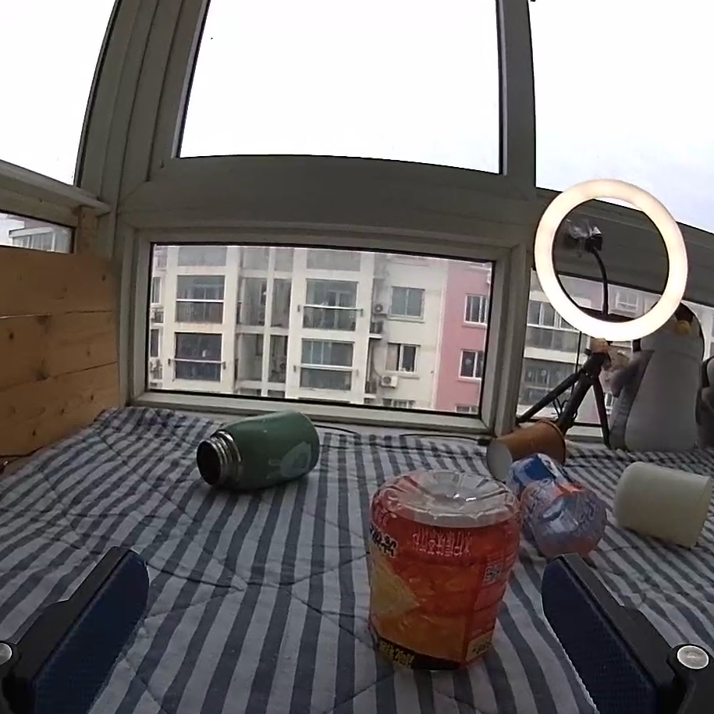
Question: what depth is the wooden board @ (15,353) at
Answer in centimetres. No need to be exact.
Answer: Approx. 52 centimetres

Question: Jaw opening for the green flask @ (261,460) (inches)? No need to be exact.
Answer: Approx. 3 inches

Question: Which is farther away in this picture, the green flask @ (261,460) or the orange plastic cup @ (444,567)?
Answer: The green flask

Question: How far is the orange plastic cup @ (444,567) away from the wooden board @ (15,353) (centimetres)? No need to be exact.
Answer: Approx. 58 centimetres

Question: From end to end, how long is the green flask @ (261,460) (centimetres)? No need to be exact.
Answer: Approx. 14 centimetres

